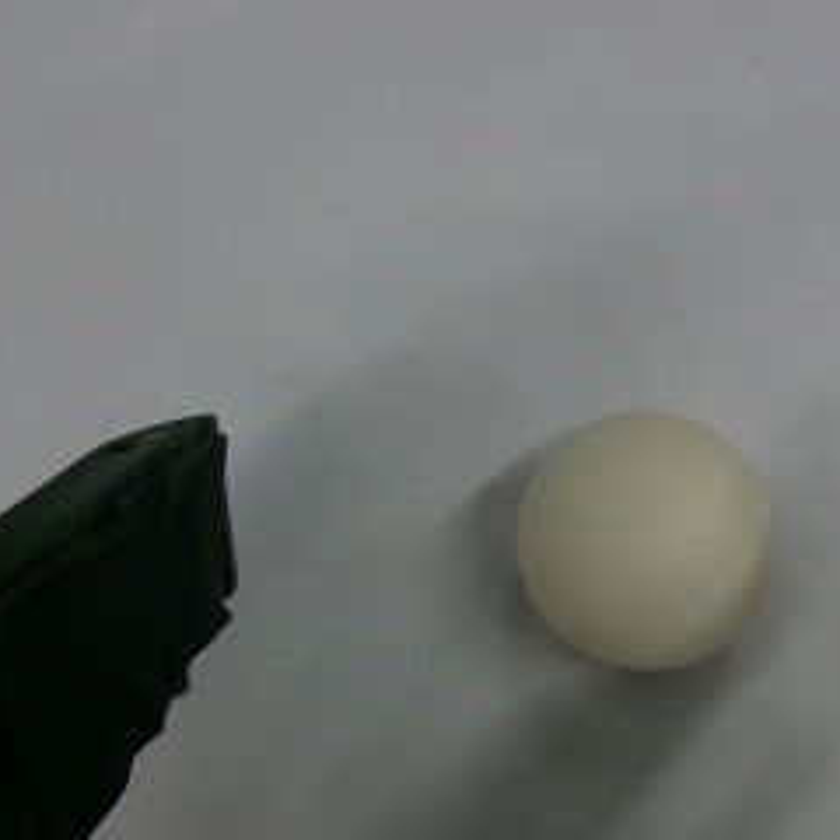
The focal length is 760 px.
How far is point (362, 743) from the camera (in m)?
0.128
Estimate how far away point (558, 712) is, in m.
0.131
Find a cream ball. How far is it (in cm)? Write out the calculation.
Position in the image: (642, 540)
Endpoints: (645, 414), (645, 670)
Apparent size = 670 - 414 = 256 px
Real size ~ 3.9 cm
Depth = focal length * real size / apparent size = 760 * 3.9 / 256 = 11.6 cm
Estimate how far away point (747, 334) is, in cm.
16.1
